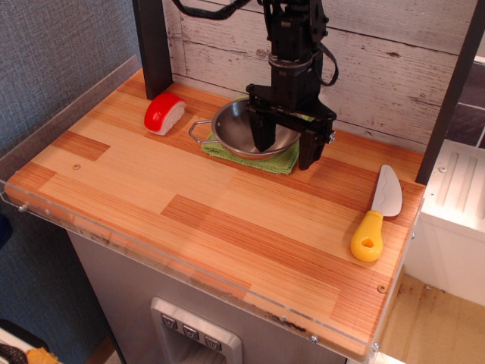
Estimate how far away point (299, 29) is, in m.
0.39
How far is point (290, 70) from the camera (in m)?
0.41
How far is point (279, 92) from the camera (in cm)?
43.3
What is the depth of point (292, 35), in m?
0.39
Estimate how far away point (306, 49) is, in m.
0.41
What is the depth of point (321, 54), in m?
0.43
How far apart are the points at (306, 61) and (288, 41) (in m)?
0.03
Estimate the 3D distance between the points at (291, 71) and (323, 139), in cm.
7.1
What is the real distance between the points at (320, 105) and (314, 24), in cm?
7.9
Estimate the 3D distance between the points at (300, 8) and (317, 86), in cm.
7.6
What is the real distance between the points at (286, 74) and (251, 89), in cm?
5.6
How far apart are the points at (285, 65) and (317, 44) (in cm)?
3.5
